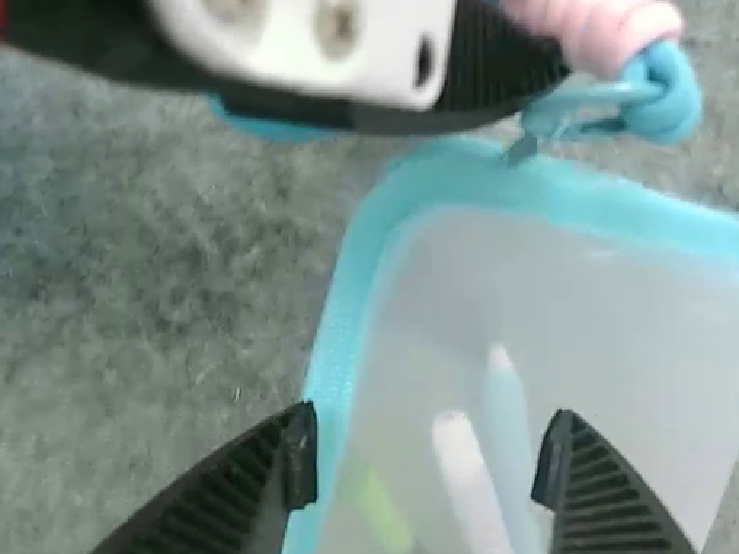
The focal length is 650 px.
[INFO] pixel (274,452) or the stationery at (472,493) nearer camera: pixel (274,452)
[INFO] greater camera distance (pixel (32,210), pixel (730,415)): pixel (730,415)
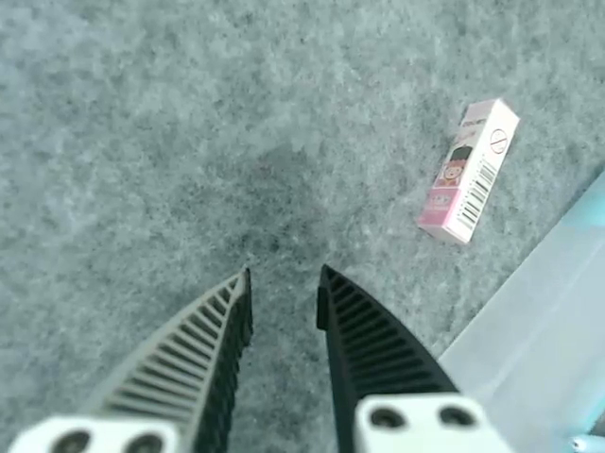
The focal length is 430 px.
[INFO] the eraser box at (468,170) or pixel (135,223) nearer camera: pixel (135,223)
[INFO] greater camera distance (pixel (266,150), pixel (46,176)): pixel (266,150)
